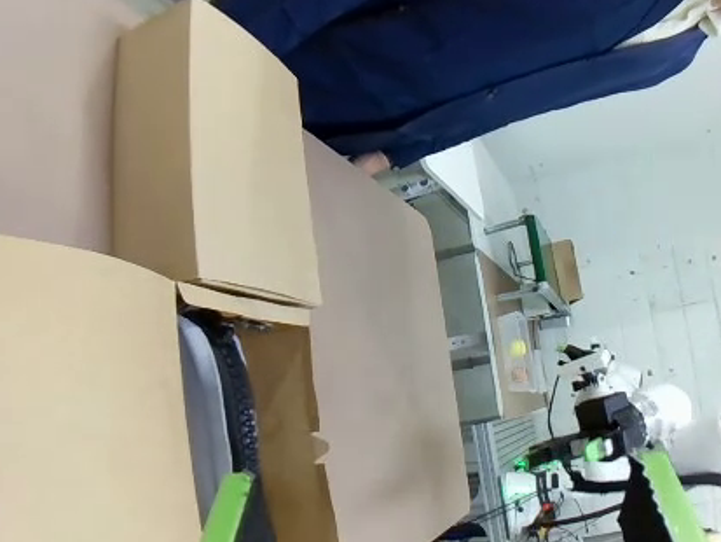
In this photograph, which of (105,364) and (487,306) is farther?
(487,306)

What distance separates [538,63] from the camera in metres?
0.751

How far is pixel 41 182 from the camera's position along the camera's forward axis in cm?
40.7

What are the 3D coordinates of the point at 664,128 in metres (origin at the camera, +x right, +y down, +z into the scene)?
(1.614, -0.792, 3.084)

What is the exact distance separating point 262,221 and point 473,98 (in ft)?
1.380

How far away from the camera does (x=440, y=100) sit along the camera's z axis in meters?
0.824

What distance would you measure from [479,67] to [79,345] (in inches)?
24.60

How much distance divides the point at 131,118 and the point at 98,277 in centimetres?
19.8

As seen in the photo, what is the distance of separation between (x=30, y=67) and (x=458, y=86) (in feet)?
1.779

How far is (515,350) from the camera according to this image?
2.152 m

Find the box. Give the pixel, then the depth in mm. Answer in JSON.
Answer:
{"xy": [49, 413], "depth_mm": 264}

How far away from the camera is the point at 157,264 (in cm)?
44.0

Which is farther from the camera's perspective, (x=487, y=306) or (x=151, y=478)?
(x=487, y=306)

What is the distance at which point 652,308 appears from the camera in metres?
3.093

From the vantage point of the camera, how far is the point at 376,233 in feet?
3.228

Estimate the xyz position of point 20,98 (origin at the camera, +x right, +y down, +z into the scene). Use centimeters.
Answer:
(-24.3, -12.4, 39.6)

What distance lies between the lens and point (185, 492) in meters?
0.352

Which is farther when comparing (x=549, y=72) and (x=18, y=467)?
(x=549, y=72)
